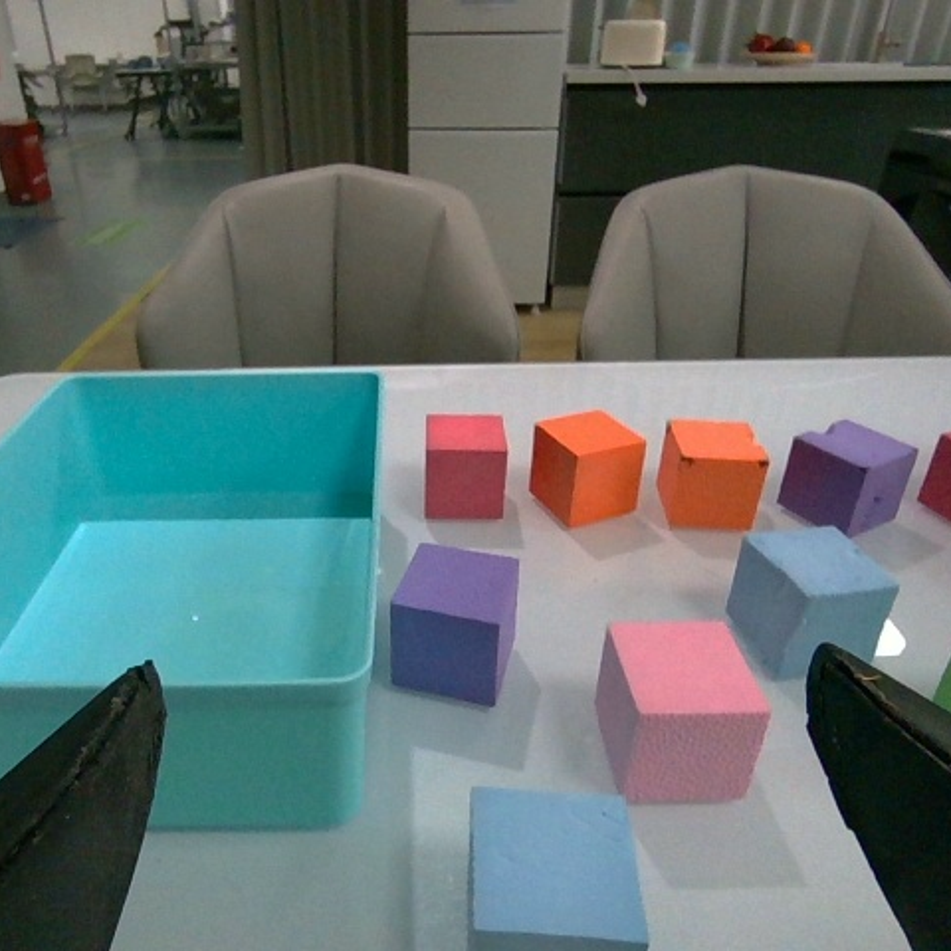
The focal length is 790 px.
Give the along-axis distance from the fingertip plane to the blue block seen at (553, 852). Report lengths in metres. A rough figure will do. The blue block seen at (553, 852) is 0.11 m ahead.
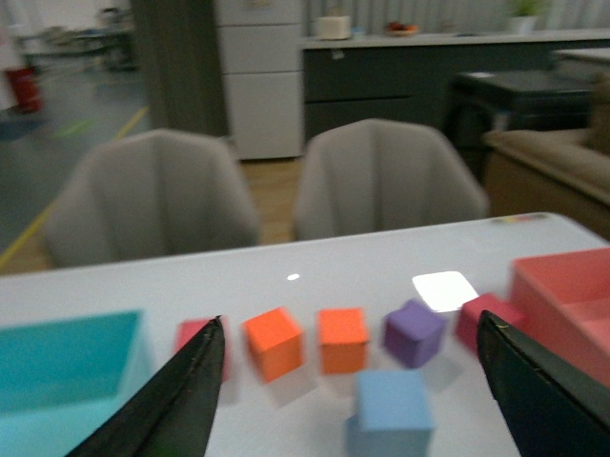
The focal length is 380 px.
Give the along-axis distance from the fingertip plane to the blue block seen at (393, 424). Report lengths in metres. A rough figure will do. The blue block seen at (393, 424) is 0.13 m ahead.
